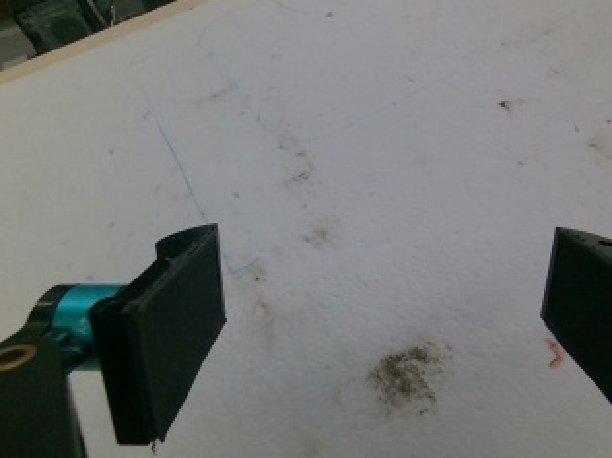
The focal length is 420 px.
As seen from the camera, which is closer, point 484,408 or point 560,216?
point 484,408

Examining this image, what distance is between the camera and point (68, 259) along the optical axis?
222 mm

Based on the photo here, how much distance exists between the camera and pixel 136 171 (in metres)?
0.251

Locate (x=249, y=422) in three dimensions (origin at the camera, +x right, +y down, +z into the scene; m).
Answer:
(-0.020, 0.071, 0.156)

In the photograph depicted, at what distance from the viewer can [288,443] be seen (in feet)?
0.489

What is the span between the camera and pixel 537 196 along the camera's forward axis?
0.607 ft

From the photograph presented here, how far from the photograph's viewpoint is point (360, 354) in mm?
162

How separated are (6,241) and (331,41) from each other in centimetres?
22.9

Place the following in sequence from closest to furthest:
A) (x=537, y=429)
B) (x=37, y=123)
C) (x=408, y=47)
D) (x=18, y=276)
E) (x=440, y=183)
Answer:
(x=537, y=429)
(x=440, y=183)
(x=18, y=276)
(x=408, y=47)
(x=37, y=123)

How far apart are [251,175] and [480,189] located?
0.387 ft

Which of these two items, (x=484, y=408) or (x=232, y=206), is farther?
(x=232, y=206)

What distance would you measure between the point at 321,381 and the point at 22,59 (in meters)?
1.957

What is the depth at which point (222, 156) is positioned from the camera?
24.4cm

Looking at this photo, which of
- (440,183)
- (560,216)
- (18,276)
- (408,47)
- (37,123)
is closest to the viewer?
(560,216)

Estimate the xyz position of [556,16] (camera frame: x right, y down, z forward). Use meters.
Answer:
(0.163, -0.139, 0.260)

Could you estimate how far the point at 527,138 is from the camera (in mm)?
206

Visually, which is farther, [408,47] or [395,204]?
[408,47]

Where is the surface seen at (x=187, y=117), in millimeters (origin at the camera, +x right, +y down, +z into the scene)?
(-74, -70, 271)

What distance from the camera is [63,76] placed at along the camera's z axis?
33.2 cm

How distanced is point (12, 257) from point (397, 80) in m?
0.233

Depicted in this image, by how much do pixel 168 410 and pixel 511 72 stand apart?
0.249 m

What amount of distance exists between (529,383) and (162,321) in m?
0.129

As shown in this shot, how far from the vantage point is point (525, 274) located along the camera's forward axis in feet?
0.543
